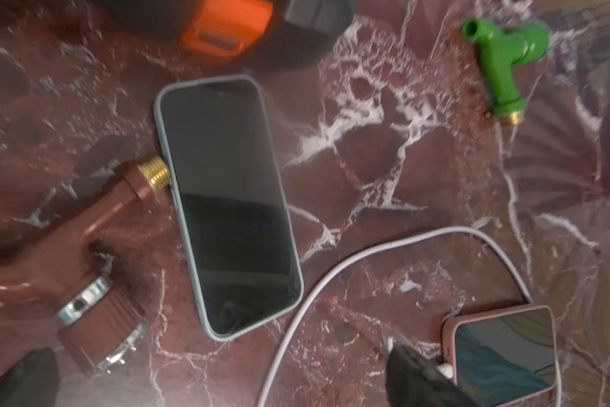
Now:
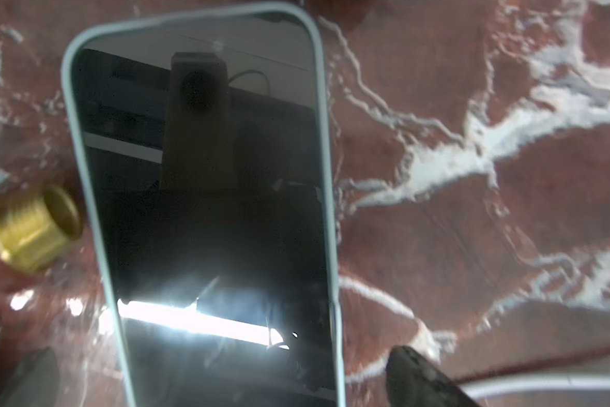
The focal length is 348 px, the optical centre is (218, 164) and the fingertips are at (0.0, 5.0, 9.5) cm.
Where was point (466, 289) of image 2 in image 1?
[338, 205]
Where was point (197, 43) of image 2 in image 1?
[213, 92]
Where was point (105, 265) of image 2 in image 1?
[180, 202]
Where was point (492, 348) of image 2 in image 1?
[356, 235]
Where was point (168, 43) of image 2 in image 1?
[200, 92]
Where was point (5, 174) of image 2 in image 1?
[118, 162]
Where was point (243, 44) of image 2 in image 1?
[230, 92]
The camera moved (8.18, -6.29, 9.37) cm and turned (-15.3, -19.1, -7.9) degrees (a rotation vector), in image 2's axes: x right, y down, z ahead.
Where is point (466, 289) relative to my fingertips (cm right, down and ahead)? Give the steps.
Same point in image 1: (338, 205)
Lens distortion: small
Corrected for the turn = (338, 205) rotated by (15.3, 19.1, 7.9) degrees = (489, 138)
Shift in y = 138 - 289 = -151 px
Pixels from centre = 138 - 164 = -26 px
Depth = (focal length * move down - pixels from centre * move ahead) / shift = (348 * (-6.29) - (-26) * 9.37) / (-151) = (-2188.92 - (-243.62)) / (-151) = -1945.3 / (-151) = 12.9 cm
Right of the camera ~ 9.2 cm
Down from the camera ~ 4.4 cm
Offset = (right, down, depth) - fingertips = (9.2, 4.4, 12.9) - (0.0, 5.0, 9.5) = (9.2, -0.6, 3.4) cm
Is that point where the fingertips would close? no
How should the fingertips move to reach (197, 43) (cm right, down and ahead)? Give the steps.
Same point in image 1: (213, 92)
Lens distortion: small
Corrected for the turn = (213, 92) rotated by (15.3, 19.1, 7.9) degrees = (358, -13)
Shift in x = 358 - 197 = 161 px
Pixels from centre = 358 - 218 = 140 px
Depth = (focal length * move right - pixels from centre * move ahead) / shift = (348 * 8.18 - 140 * 9.37) / 161 = (2846.64 - 1311.8) / 161 = 1534.84 / 161 = 9.5 cm
Right of the camera ~ -0.6 cm
Down from the camera ~ -3.1 cm
Offset = (right, down, depth) - fingertips = (-0.6, -3.1, 9.5) - (0.0, 5.0, 9.5) = (-0.6, -8.1, 0.0) cm
Is that point where the fingertips would close? no
